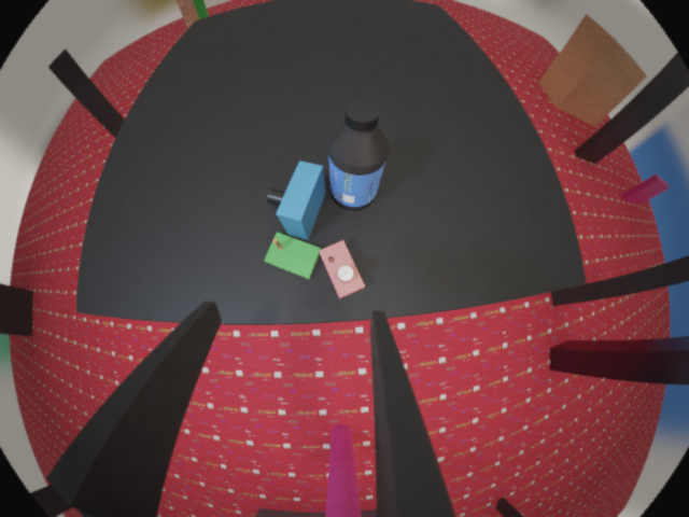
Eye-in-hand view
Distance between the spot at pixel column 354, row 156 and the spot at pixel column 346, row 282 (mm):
136
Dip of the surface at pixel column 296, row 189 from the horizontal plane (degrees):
0
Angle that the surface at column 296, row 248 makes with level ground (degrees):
0
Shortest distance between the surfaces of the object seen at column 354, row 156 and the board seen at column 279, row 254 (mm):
65
